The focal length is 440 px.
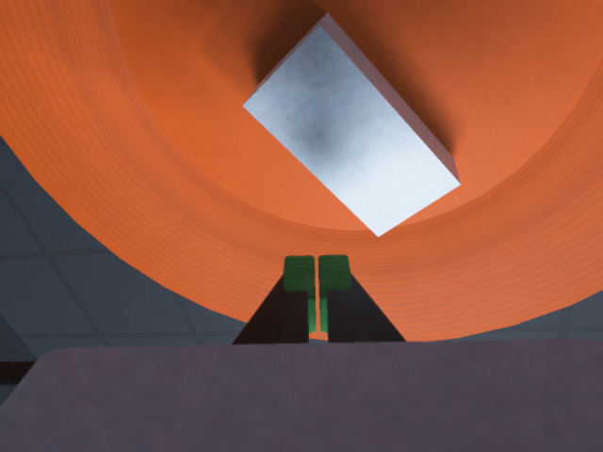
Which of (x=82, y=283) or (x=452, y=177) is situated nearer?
(x=452, y=177)

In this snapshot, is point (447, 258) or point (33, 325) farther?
point (33, 325)

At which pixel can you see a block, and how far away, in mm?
(352, 129), 132 mm

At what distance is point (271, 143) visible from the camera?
0.16 m

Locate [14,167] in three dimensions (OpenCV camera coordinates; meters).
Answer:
(-0.123, -0.025, 0.189)

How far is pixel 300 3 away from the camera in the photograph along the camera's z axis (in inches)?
5.14

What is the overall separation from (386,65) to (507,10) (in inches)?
1.39

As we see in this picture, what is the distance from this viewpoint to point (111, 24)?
142 mm

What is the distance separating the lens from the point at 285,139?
0.14 metres

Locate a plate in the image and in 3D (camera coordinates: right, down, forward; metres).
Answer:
(244,203), at (-0.023, -0.009, 0.176)

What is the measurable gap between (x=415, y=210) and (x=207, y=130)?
0.258ft

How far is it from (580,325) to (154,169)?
0.622 ft

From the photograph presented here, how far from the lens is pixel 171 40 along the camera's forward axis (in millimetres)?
143

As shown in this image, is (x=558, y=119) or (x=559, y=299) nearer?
(x=558, y=119)

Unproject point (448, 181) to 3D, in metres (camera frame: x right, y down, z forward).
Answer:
(0.046, -0.014, 0.137)

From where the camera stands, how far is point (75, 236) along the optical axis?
0.682ft

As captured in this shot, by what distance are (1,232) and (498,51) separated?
0.23 metres

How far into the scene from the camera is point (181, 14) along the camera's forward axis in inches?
5.42

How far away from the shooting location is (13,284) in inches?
9.31
